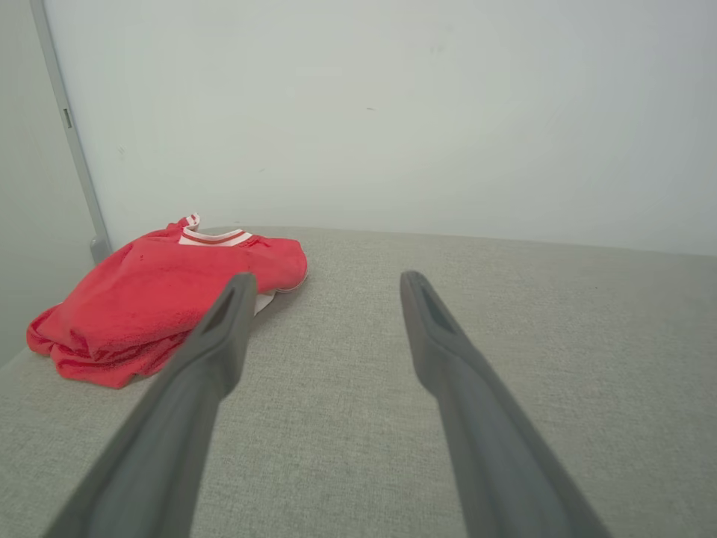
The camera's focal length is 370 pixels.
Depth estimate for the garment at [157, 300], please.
0.270 m

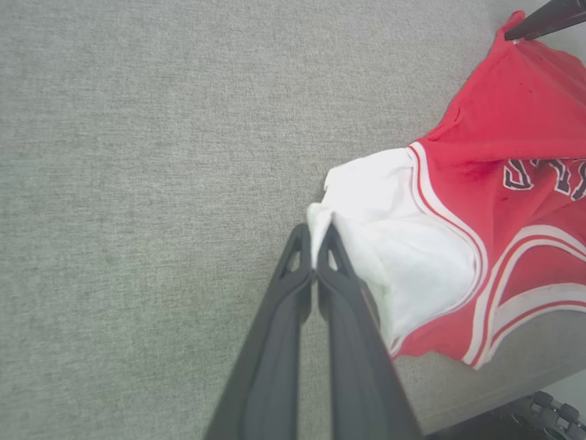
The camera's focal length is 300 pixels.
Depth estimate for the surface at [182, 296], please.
0.159 m

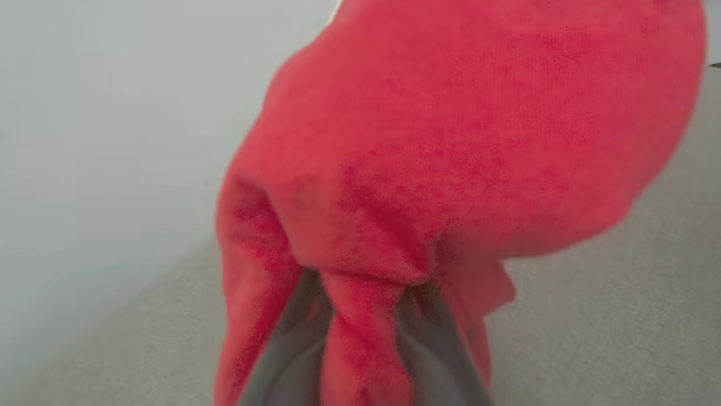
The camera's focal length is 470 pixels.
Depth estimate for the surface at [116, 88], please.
0.475 m

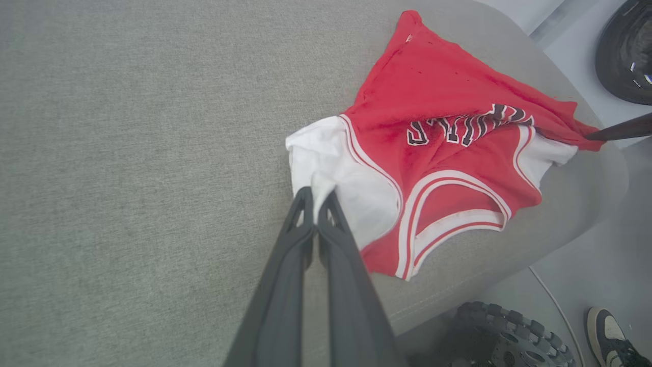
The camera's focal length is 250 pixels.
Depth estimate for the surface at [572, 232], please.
0.335 m

